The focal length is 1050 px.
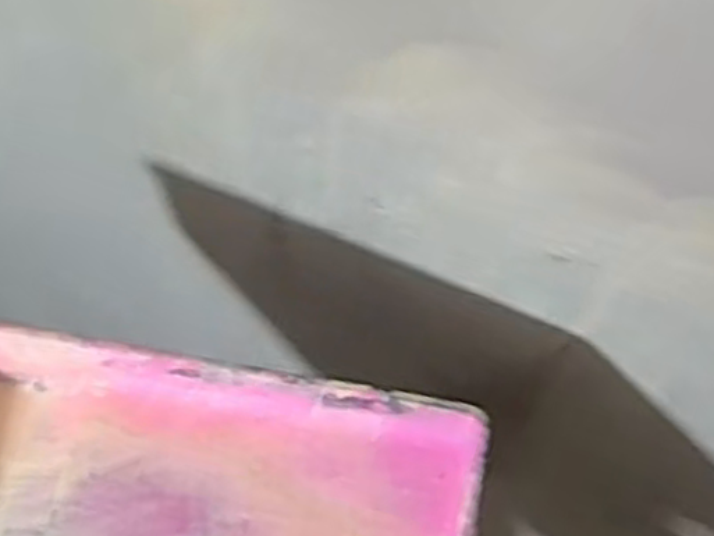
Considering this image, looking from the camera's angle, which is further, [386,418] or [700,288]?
[386,418]

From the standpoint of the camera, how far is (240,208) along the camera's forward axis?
806 mm

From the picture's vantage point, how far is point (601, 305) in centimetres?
60.0

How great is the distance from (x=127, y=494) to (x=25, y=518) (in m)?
0.069

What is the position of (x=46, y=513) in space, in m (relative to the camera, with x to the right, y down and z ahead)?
(-0.184, 0.145, 0.603)

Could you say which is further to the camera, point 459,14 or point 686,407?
point 686,407

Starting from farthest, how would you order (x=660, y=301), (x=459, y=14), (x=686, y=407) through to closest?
1. (x=686, y=407)
2. (x=660, y=301)
3. (x=459, y=14)

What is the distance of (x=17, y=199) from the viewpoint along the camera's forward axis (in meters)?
1.023

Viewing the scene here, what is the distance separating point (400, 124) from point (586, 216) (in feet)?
0.358

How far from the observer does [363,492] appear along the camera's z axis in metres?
0.586

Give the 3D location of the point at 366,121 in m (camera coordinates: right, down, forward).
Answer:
(0.005, -0.079, 0.583)

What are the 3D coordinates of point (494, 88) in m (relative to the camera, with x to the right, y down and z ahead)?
(0.065, -0.083, 0.505)

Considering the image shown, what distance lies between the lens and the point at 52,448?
2.030 ft

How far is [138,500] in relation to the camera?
0.593m

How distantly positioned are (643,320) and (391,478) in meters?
0.167

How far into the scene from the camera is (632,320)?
0.598 m

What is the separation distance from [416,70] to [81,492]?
0.999ft

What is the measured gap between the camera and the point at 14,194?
40.11 inches

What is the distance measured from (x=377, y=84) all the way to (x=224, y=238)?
326mm

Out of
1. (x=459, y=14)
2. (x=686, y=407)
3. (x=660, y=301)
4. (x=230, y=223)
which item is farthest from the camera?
(x=230, y=223)

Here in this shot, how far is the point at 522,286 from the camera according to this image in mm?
630

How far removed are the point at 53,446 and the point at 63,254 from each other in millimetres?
448

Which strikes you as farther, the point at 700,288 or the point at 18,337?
the point at 18,337
